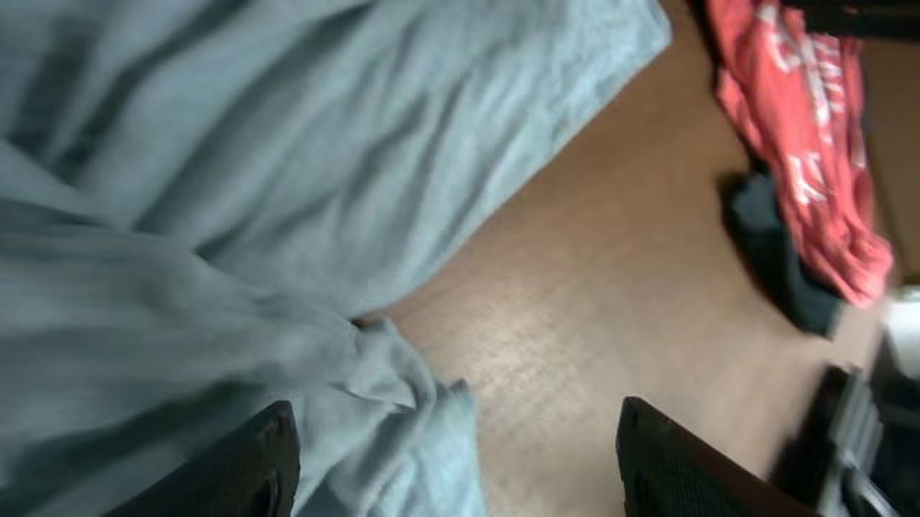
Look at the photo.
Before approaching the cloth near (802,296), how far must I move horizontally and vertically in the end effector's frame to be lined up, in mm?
Shift 263 millimeters right and 110 millimeters down.
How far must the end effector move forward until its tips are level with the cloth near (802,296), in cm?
About 23.7 centimeters.
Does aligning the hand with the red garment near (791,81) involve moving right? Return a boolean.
True
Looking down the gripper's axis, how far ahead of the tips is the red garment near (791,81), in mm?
310 millimeters forward.
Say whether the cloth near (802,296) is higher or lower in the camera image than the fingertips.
In the camera image, the cloth near (802,296) appears higher than the fingertips.
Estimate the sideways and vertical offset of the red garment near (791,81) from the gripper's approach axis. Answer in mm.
Shift 254 millimeters right and 39 millimeters up.
